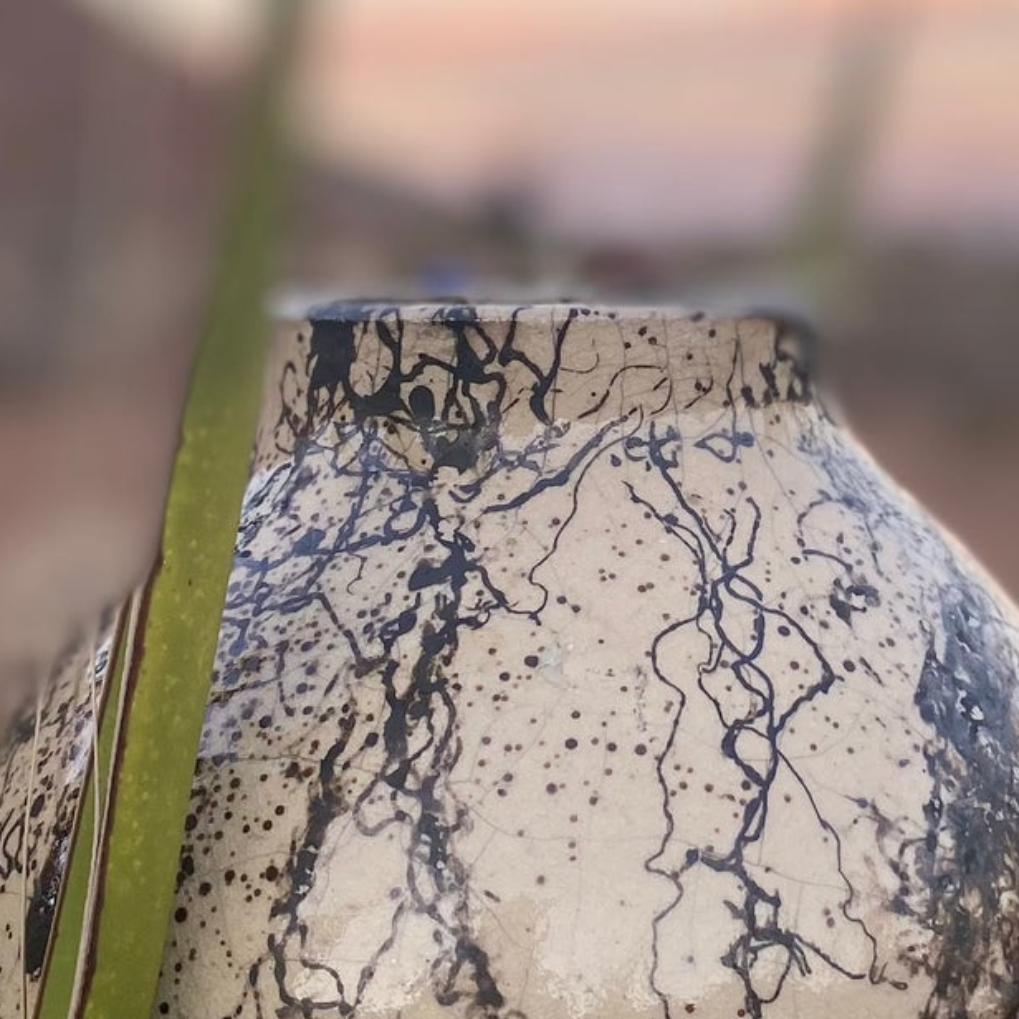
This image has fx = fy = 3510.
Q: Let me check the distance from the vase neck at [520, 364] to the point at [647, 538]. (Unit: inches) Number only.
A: 1.2
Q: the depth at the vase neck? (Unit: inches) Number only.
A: 18.3
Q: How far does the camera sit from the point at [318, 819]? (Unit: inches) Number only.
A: 17.2
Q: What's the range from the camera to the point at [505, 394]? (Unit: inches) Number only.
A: 18.3
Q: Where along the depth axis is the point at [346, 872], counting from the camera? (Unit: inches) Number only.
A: 17.1
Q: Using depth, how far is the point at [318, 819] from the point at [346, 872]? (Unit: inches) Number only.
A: 0.3
